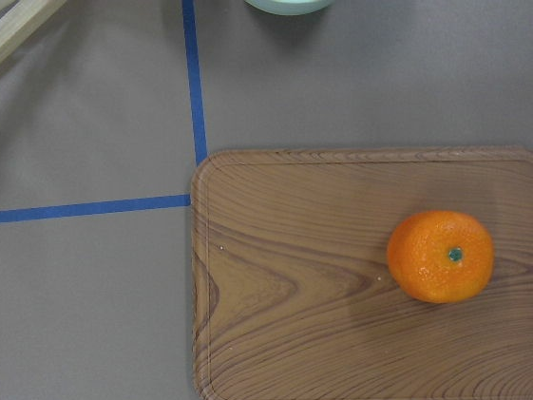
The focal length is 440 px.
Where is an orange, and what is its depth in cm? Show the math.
Position in the image: (439, 249)
Edges: (440, 211), (440, 302)
Apparent size = 302 - 211 = 91 px
True size ≈ 6.6 cm
Depth = focal length * true size / apparent size = 440 * 6.6 / 91 = 31.9 cm
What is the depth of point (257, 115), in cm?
37.9
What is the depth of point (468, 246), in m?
0.310
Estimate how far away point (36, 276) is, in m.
0.365
